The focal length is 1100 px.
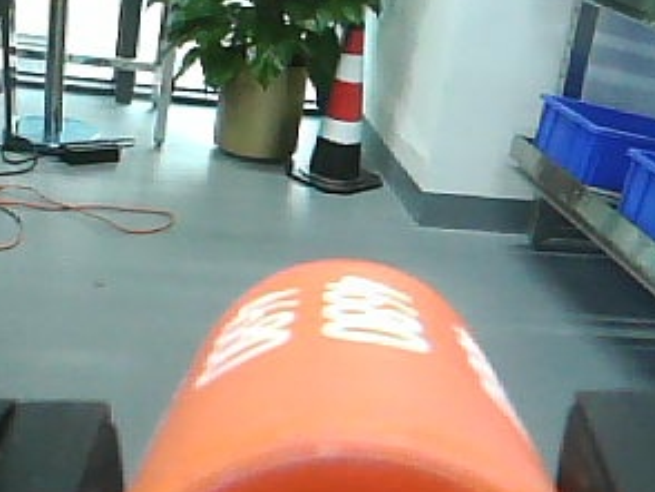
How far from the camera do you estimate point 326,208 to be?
3.13m

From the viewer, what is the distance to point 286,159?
344.0cm

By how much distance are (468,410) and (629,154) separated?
96.00 inches

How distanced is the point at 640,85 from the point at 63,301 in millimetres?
1647

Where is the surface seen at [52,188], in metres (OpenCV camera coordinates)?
(-0.730, -0.155, 2.961)

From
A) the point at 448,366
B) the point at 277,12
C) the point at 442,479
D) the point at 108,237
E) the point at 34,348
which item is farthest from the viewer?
the point at 277,12

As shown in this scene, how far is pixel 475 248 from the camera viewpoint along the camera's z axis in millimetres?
3027

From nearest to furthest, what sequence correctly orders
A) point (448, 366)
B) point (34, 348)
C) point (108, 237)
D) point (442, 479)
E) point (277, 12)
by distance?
point (442, 479) → point (448, 366) → point (34, 348) → point (108, 237) → point (277, 12)

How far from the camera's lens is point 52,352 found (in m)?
2.19

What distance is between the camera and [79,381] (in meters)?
2.11

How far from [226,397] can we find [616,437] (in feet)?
0.12

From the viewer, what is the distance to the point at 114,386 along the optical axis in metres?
2.11

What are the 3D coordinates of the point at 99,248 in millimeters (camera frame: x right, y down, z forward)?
(-543, 4, 2664)

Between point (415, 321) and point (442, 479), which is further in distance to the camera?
point (415, 321)

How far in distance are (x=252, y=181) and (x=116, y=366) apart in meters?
1.17

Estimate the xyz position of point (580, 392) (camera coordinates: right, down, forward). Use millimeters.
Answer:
(24, 14, 107)

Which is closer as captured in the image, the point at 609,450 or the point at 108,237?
the point at 609,450

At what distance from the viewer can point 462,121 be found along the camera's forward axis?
2.98m

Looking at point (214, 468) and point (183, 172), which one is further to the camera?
point (183, 172)

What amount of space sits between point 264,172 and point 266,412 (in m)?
3.24

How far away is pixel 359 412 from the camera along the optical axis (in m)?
0.10

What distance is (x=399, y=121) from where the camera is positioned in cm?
324.8

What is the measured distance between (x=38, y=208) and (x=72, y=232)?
0.540 feet
